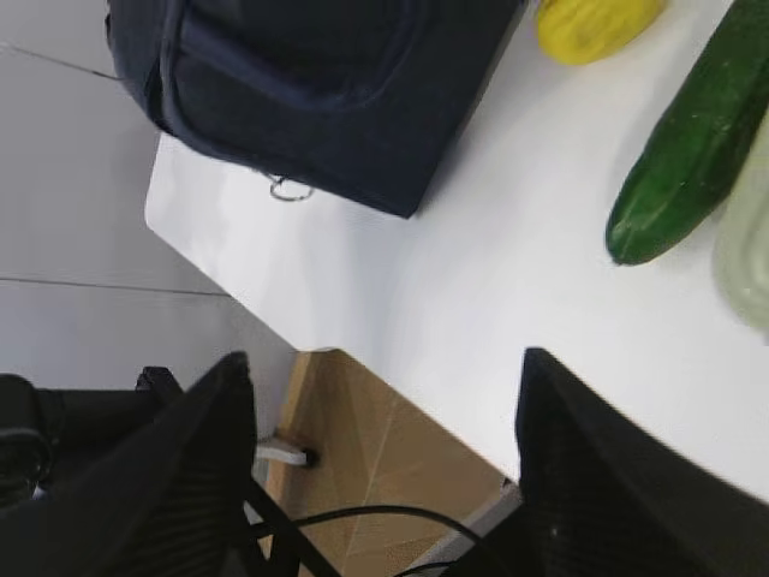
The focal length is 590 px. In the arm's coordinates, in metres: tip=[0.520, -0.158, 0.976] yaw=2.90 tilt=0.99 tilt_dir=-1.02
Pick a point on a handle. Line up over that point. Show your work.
Handle: pixel (204, 39)
Going straight down, the gripper lands at: (715, 387)
Error right in the picture ≈ -0.123 m
Error up in the picture ≈ 0.144 m
Picture right, in the arm's axes = (cos(yaw), sin(yaw)) = (cos(2.90), sin(2.90)) = (-0.971, 0.239)
Picture up, in the arm's axes = (-sin(yaw), cos(yaw)) = (-0.239, -0.971)
Move = error right × picture right + error up × picture up = -0.123 × (-0.971, 0.239) + 0.144 × (-0.239, -0.971) = (0.085, -0.169) m
New position = tip + move = (0.520, -0.158) + (0.085, -0.169) = (0.605, -0.327) m
Distance to move = √(0.085² + (-0.169)²) = 0.189 m
Lined up before the move (within 0.02 m)? 0.189 ≥ 0.02, so no
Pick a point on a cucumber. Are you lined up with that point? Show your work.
Cucumber: pixel (690, 162)
Going straight down, the gripper lands at: (715, 387)
Error right in the picture ≈ 0.012 m, after correcting for the viewing angle (in raw pixels, the point is left of the landing spot)
Error up in the picture ≈ 0.090 m
Picture right, in the arm's axes = (cos(yaw), sin(yaw)) = (cos(2.90), sin(2.90)) = (-0.971, 0.239)
Picture up, in the arm's axes = (-sin(yaw), cos(yaw)) = (-0.239, -0.971)
Move = error right × picture right + error up × picture up = 0.012 × (-0.971, 0.239) + 0.090 × (-0.239, -0.971) = (-0.033, -0.085) m
New position = tip + move = (0.520, -0.158) + (-0.033, -0.085) = (0.487, -0.243) m
Distance to move = √((-0.033)² + (-0.085)²) = 0.091 m
Lined up (within 0.02 m)? 0.091 ≥ 0.02, so no
